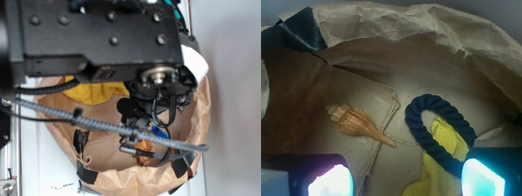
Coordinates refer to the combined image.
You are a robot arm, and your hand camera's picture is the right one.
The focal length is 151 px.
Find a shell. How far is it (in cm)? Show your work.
Location: (357, 123)
Edges: (358, 135), (364, 113)
Size in pixels = sqrt((364 - 358)^2 + (135 - 113)^2) = 23 px
Physical size: about 2.6 cm
Distance = focal length * physical size / size in pixels = 151 * 2.6 / 23 = 17.1 cm
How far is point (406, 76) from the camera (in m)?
0.18
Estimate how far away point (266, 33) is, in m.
0.08
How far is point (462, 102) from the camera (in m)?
0.18
